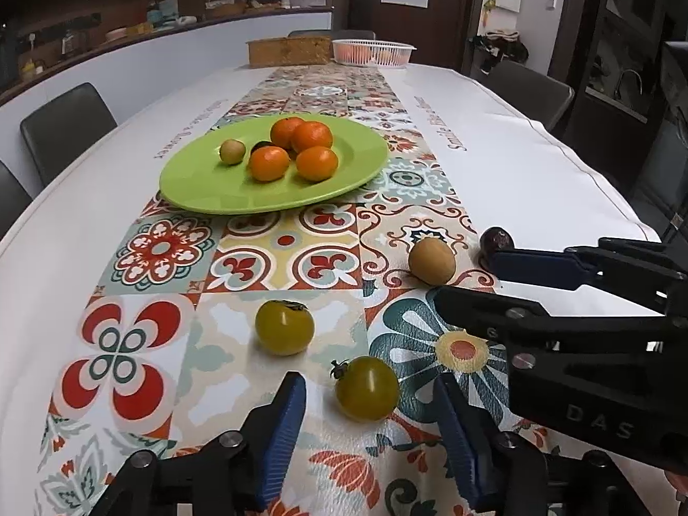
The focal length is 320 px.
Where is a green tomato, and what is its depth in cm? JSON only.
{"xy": [284, 326], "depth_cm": 14.1}
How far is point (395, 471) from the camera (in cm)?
12.3
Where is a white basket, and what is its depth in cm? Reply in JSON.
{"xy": [351, 53], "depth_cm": 73.0}
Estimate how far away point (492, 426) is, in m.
0.08
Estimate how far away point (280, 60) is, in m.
0.75
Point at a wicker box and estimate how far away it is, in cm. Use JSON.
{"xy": [302, 50], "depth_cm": 73.8}
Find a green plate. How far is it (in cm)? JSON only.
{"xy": [195, 181], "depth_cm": 24.4}
